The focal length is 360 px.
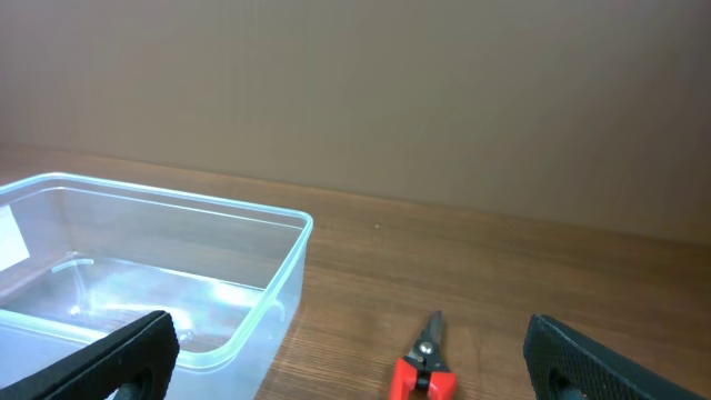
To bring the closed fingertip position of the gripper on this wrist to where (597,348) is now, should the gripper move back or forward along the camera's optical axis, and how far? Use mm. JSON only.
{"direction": "back", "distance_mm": 23}

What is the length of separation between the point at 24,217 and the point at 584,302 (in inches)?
24.15

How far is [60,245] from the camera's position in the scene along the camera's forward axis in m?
0.41

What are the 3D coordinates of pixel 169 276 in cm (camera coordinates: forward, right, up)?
(39.8, -20.3, -8.6)

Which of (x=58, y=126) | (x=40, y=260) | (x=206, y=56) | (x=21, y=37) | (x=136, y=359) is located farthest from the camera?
(x=58, y=126)

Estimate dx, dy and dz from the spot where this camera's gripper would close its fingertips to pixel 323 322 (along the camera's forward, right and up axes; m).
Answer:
(0.261, -0.028, -0.087)

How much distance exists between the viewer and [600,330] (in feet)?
1.22

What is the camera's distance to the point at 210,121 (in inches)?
25.53

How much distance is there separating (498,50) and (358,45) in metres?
0.20

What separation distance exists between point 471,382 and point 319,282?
18.5cm

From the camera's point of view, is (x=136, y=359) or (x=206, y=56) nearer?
(x=136, y=359)

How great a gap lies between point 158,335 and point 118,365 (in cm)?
1.4

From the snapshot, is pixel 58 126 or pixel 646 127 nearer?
pixel 646 127

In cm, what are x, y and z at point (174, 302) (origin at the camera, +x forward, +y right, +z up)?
(36.2, -17.9, -10.5)

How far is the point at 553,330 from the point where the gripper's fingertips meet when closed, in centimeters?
4.9

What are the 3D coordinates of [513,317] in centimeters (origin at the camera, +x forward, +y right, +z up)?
(38.1, 17.2, -12.6)

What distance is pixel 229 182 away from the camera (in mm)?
647

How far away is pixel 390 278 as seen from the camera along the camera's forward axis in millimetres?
428

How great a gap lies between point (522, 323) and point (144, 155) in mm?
713

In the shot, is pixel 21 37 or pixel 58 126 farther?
pixel 58 126

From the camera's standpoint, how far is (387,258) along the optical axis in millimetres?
464

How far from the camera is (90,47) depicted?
0.64m

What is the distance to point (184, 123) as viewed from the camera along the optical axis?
0.66 metres

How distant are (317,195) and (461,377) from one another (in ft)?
1.27

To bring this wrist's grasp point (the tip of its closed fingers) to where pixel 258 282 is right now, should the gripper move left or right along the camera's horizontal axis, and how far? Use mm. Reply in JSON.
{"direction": "left", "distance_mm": 99}

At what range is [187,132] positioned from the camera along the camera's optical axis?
2.195ft

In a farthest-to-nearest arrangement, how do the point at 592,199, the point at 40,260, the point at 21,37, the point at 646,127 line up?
the point at 21,37
the point at 592,199
the point at 646,127
the point at 40,260
